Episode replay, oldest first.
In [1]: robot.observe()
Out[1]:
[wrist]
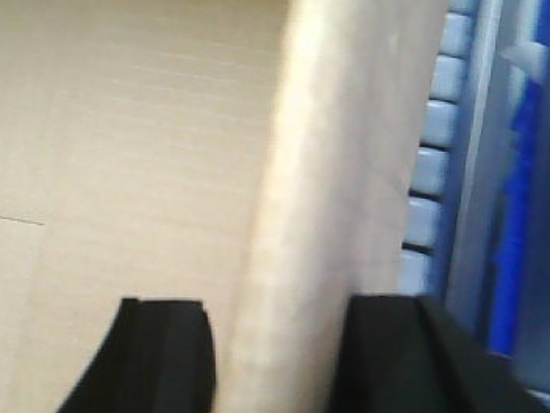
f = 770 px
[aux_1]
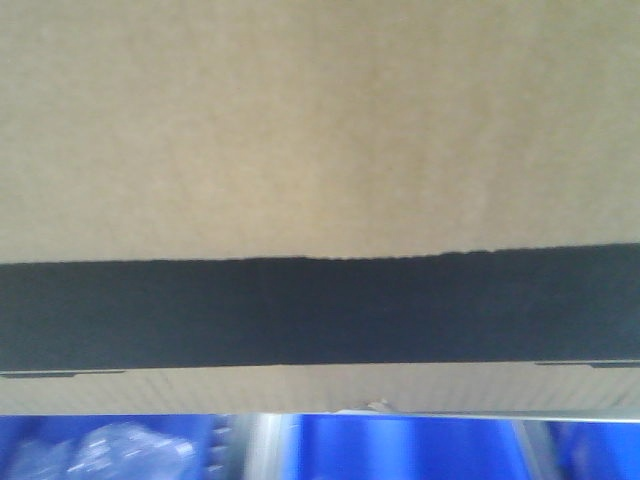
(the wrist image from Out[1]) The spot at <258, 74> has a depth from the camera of 32.3 centimetres.
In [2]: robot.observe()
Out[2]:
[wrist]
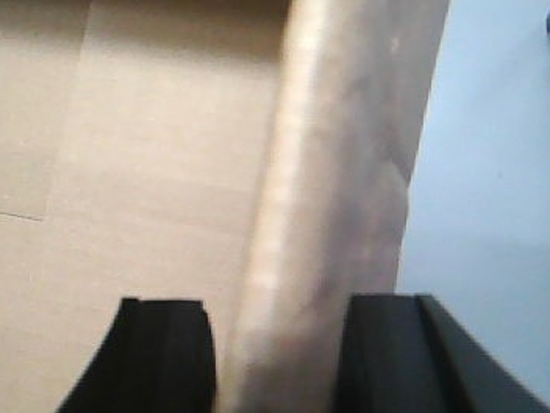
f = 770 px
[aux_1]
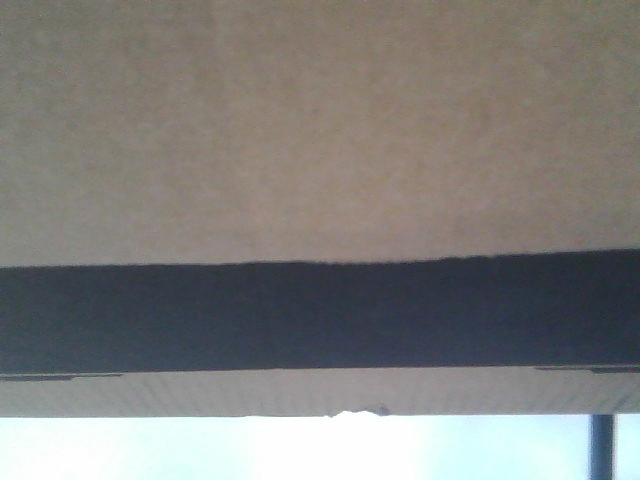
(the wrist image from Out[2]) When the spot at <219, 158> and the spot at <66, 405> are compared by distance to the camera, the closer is the spot at <66, 405>.
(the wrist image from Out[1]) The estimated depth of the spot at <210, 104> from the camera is 32.6 centimetres.
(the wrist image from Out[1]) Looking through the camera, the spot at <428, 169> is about 45.9 centimetres away.
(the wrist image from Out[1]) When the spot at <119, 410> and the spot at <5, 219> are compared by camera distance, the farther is the spot at <5, 219>.
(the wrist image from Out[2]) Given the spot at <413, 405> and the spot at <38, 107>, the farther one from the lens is the spot at <38, 107>.
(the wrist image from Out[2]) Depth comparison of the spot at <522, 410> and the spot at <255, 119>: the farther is the spot at <255, 119>.
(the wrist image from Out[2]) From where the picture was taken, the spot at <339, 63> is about 10.2 centimetres away.
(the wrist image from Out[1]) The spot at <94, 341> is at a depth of 32.3 centimetres.
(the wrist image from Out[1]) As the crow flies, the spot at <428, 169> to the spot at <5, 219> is 24.3 centimetres.
